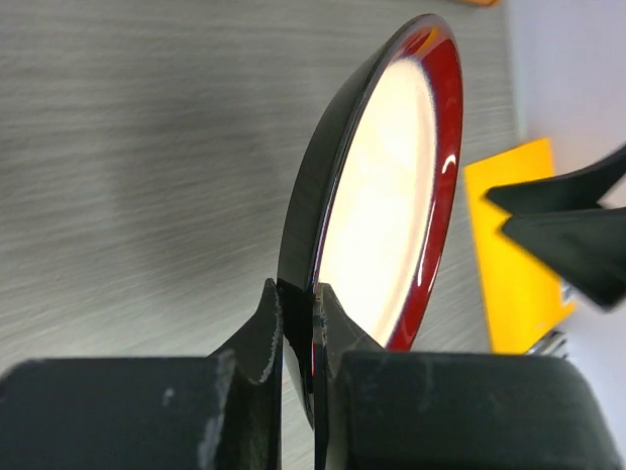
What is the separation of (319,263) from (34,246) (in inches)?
8.80

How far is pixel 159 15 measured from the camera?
0.292 m

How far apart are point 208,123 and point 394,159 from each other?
0.171 m

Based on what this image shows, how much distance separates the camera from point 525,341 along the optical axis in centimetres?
60.1

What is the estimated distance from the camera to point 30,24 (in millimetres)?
247

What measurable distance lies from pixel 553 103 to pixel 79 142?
0.691 meters

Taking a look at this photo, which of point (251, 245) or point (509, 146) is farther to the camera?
point (509, 146)

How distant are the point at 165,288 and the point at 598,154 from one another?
0.666 m

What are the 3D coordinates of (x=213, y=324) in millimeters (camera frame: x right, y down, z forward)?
(-81, 73, 322)

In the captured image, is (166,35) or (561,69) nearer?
(166,35)

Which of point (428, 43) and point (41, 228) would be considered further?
point (41, 228)

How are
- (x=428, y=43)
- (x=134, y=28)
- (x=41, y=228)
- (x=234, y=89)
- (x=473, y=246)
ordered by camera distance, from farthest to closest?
(x=473, y=246) > (x=234, y=89) > (x=134, y=28) > (x=41, y=228) > (x=428, y=43)

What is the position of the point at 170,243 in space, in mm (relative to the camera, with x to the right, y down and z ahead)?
(-109, 6, 300)

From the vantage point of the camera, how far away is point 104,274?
0.898ft

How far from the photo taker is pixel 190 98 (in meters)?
0.307

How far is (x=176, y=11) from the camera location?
29.9cm

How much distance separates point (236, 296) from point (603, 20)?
653 millimetres

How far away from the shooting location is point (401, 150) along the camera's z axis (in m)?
0.215

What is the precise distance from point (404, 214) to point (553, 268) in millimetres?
105

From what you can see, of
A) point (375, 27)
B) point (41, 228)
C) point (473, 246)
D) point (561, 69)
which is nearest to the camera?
point (41, 228)

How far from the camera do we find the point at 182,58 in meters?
0.303

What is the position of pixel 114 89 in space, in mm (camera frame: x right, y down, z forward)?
(-139, -102, 275)

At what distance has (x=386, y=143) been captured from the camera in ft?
0.651
